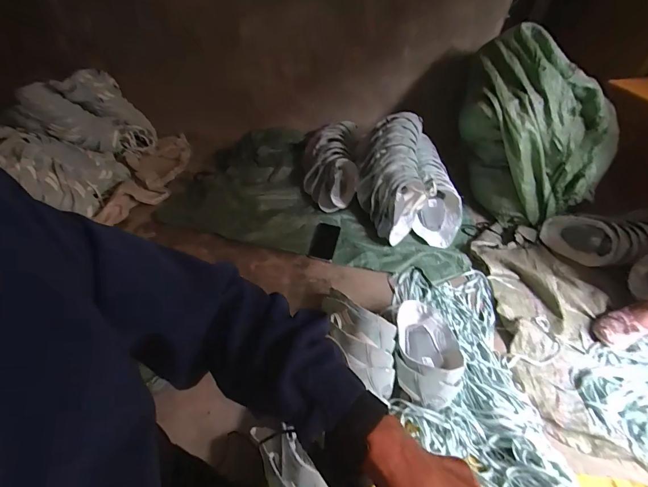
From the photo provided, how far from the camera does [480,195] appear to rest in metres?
1.312

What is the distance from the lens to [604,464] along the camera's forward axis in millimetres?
761

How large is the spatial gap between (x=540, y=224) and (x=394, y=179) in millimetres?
557

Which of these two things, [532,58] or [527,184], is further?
[527,184]

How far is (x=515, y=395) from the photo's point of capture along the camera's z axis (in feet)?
2.665

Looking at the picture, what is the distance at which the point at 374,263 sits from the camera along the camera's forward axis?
110.5 cm

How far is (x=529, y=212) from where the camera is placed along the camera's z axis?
1180mm

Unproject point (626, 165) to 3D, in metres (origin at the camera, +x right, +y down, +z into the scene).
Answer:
(1.200, -0.308, 1.373)

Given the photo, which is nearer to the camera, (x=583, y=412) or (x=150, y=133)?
(x=583, y=412)

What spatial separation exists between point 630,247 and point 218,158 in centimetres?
152.7

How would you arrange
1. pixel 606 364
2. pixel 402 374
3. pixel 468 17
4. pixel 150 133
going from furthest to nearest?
1. pixel 150 133
2. pixel 468 17
3. pixel 606 364
4. pixel 402 374

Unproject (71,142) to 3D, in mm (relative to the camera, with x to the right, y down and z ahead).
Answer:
(-913, -364, 1248)

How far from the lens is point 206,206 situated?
1.290 meters

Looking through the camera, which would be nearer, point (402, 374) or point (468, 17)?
point (402, 374)

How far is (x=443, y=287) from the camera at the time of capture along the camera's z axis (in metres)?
1.061

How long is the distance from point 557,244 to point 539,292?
0.257 meters

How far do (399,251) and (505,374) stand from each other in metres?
0.470

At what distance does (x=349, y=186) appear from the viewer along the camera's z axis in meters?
1.313

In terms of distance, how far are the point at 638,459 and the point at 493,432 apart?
33.2 cm

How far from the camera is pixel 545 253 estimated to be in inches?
46.85

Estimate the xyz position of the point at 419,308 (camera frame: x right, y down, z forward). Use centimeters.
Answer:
(25.9, 17.5, 93.8)

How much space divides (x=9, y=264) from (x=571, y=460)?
104.1 centimetres

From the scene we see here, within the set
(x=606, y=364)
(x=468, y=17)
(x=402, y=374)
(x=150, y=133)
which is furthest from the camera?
(x=150, y=133)
